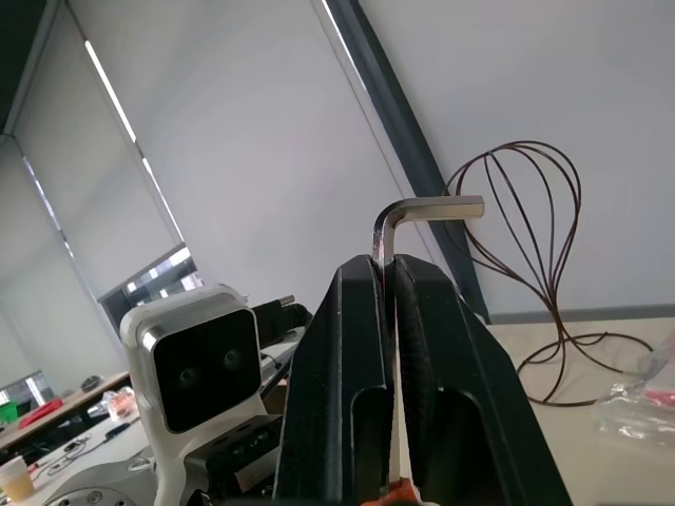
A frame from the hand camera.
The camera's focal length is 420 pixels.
Operator: How far is point (393, 154) away from point (17, 481) (millimeters)?
Robot: 1245 millimetres
Operator: Which of these two is further from the camera: point (393, 154), point (639, 362)?
Robot: point (393, 154)
Operator: Point (623, 406) or point (17, 481): which one is farther away from the camera?
Robot: point (17, 481)
Operator: Need depth of point (528, 369) from the camera. (in millimeters)
Robot: 543 millimetres
Operator: Check whether the distance from the camera to point (583, 367) exceeds 1100 millimetres.
Robot: nope
Operator: need distance point (528, 369) to point (623, 406)
(in millimeters)
Robot: 176 millimetres
Operator: Please tell me the depth of point (347, 271) as seen from the camera. (in millimeters)
Robot: 86 millimetres
Operator: What is the direct line distance between point (347, 271) and point (639, 362) (millimeters)?
Robot: 504 millimetres
